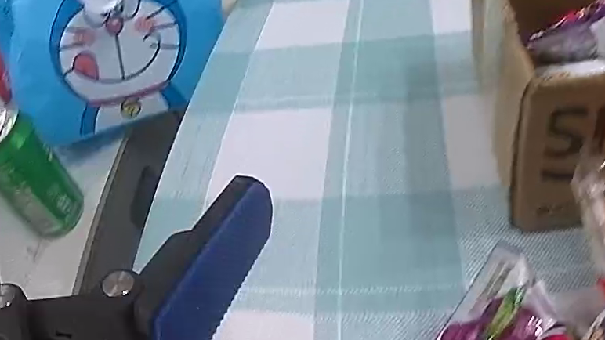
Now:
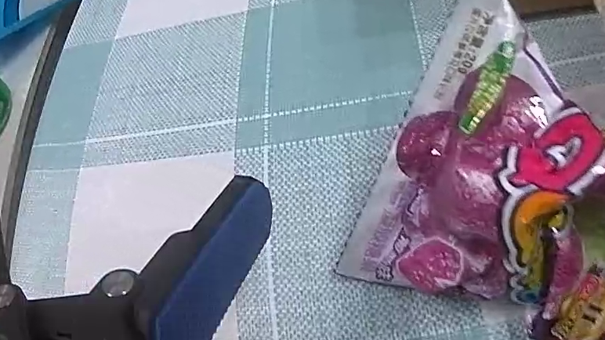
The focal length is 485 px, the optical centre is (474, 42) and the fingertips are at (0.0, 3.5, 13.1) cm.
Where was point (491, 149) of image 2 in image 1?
out of view
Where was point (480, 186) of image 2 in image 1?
out of view
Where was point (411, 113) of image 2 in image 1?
[452, 321]
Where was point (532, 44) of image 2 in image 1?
[538, 282]
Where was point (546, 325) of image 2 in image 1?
out of view
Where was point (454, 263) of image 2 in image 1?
out of view
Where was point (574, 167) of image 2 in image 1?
out of view
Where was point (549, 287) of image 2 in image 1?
out of view
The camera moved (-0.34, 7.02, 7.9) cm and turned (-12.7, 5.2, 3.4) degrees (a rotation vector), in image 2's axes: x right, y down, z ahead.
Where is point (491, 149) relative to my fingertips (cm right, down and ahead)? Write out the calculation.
Match in image 1: out of view, so can't triangulate
Depth ~ 15.0 cm
Right of the camera = (x - centre x) * depth / focal length = (491 - 474) * 15.0 / 485 = 0.5 cm
Down from the camera = (y - centre y) * depth / focal length = (149 - 42) * 15.0 / 485 = 3.3 cm
Offset = (right, down, depth) - fingertips = (0.5, 3.3, 15.0) - (0.0, 3.5, 13.1) = (0.5, -0.2, 1.9) cm
Between the fingers? no
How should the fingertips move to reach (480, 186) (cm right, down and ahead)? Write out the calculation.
Match in image 1: out of view, so can't triangulate
Depth ~ 14.1 cm
Right of the camera = (x - centre x) * depth / focal length = (480 - 474) * 14.1 / 485 = 0.2 cm
Down from the camera = (y - centre y) * depth / focal length = (186 - 42) * 14.1 / 485 = 4.2 cm
Offset = (right, down, depth) - fingertips = (0.2, 4.2, 14.1) - (0.0, 3.5, 13.1) = (0.2, 0.7, 1.0) cm
Between the fingers? maybe
